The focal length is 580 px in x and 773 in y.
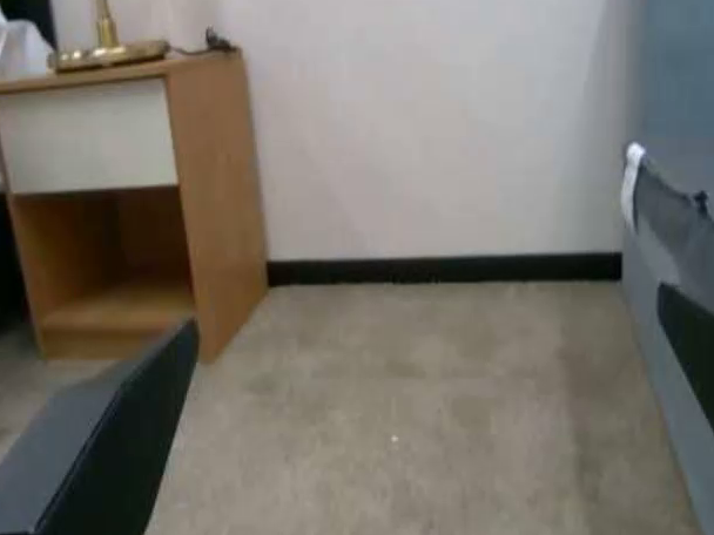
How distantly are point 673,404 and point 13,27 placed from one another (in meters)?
1.377

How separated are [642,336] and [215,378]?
744mm

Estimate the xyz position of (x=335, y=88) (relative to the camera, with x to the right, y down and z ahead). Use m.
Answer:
(-0.047, -0.297, 1.279)

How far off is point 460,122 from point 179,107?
57.1cm

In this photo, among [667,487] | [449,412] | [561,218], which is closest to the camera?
[667,487]

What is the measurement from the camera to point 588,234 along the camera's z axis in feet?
4.018

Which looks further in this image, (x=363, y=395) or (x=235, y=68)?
(x=235, y=68)

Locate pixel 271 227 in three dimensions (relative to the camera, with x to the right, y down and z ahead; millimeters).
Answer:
(-203, -73, 1397)

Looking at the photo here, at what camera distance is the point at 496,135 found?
47.98 inches

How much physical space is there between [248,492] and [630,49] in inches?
35.26

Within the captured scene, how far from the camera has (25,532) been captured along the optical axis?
2.98 inches

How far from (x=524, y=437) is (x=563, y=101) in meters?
0.577

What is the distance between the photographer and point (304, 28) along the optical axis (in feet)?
4.144

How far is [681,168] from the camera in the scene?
68.1cm

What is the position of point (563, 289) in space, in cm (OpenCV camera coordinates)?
(44.3, 3.5, 122.4)

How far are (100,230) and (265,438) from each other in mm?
693

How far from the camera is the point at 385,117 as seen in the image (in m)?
1.268

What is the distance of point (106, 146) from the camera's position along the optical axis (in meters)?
1.064

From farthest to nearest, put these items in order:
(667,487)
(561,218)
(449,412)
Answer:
(561,218)
(449,412)
(667,487)

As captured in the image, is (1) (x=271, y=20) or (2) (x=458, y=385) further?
(1) (x=271, y=20)

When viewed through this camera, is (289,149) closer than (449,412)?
No

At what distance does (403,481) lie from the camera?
0.799 m

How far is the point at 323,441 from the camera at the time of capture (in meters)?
0.896
